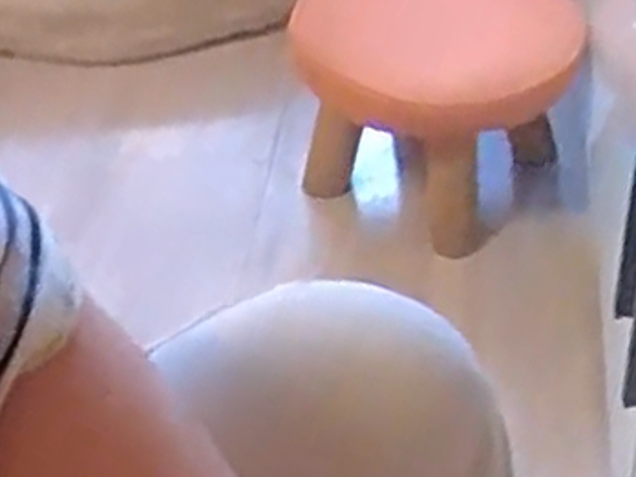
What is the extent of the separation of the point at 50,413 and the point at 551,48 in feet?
3.15

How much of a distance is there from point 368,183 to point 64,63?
431mm

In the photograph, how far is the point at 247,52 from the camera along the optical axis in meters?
1.48

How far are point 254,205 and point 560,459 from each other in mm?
514

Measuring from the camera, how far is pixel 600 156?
1.26 m

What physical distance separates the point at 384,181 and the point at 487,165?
133mm

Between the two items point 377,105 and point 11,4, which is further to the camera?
point 11,4

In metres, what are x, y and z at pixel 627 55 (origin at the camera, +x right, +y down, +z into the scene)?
(0.307, -0.181, 1.146)

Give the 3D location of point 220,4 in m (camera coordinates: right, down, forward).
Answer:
(-0.123, -0.297, 1.509)

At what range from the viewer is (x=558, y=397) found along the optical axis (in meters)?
0.94

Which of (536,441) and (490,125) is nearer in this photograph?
(536,441)

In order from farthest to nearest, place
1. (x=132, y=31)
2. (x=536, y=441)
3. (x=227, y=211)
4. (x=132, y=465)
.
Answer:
1. (x=132, y=31)
2. (x=227, y=211)
3. (x=536, y=441)
4. (x=132, y=465)

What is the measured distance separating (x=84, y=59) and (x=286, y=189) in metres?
0.34

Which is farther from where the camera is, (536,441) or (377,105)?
(377,105)

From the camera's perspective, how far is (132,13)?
1492 millimetres

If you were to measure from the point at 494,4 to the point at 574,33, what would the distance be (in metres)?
0.10

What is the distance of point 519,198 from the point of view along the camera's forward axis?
1271mm

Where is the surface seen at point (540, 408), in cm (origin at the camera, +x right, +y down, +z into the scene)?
(17.6, 13.4, 93.8)

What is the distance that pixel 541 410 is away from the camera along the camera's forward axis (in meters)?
0.94

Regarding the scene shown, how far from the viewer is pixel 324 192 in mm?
1296

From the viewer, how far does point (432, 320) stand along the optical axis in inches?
18.57

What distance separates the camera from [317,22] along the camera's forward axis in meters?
1.28

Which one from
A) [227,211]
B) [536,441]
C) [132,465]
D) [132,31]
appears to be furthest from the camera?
[132,31]
